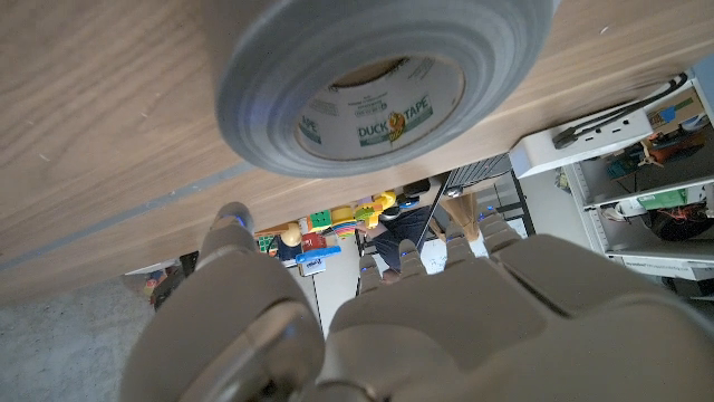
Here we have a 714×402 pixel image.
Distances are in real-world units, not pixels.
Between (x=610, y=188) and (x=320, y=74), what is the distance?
2.291 m

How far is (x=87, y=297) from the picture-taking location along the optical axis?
34.17 inches

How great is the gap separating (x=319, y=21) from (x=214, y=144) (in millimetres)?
167

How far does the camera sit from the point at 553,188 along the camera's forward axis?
1889 millimetres

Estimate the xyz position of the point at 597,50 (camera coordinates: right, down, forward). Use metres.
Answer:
(0.193, -0.120, 0.199)

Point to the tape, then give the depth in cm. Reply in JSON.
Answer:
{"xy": [379, 83], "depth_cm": 16.1}

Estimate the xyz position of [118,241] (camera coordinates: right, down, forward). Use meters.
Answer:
(-0.361, 0.039, 0.373)

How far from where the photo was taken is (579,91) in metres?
0.261

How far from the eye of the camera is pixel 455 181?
730mm

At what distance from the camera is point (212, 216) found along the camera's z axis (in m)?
0.365

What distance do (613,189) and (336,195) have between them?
6.909 feet

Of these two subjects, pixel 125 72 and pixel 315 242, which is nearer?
pixel 125 72

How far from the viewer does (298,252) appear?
34.13 inches

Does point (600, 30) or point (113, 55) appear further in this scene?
point (600, 30)

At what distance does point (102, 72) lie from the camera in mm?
118

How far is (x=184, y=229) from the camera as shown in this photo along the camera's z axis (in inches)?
15.69

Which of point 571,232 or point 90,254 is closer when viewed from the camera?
point 90,254

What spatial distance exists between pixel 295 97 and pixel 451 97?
0.078m
